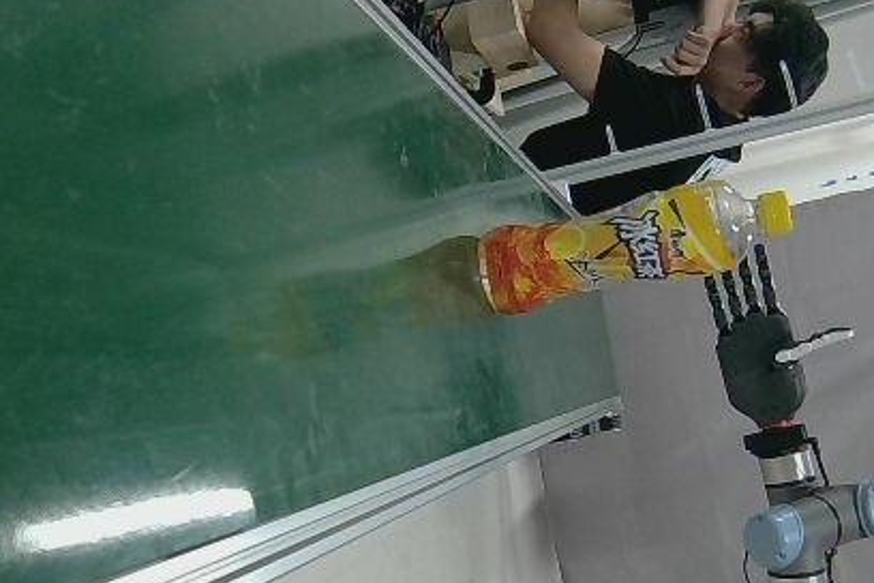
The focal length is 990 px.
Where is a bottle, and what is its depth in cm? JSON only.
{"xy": [699, 226], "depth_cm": 70.7}
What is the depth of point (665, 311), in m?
1.697
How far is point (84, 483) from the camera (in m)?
0.225
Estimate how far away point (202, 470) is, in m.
0.276
